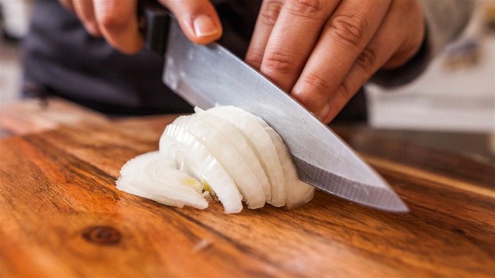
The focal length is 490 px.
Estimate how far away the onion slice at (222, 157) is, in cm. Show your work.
Edges: (179, 117), (270, 203)
Real size ≈ 5.8 cm
Apparent size = √((270 - 179)² + (203 - 117)²) = 125 px
Depth = focal length · real size / apparent size = 490 · 5.8 / 125 = 22.7 cm
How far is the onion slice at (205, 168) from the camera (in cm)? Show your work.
Edges: (162, 133), (242, 208)
Real size ≈ 5.1 cm
Apparent size = √((242 - 162)² + (208 - 133)²) = 110 px
Depth = focal length · real size / apparent size = 490 · 5.1 / 110 = 22.7 cm
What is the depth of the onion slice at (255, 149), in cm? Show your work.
Edges: (209, 109), (286, 204)
Real size ≈ 5.8 cm
Apparent size = √((286 - 209)² + (204 - 109)²) = 122 px
Depth = focal length · real size / apparent size = 490 · 5.8 / 122 = 23.3 cm
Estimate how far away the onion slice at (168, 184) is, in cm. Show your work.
Edges: (120, 173), (208, 201)
Real size ≈ 4.4 cm
Apparent size = √((208 - 120)² + (201 - 173)²) = 92 px
Depth = focal length · real size / apparent size = 490 · 4.4 / 92 = 23.4 cm
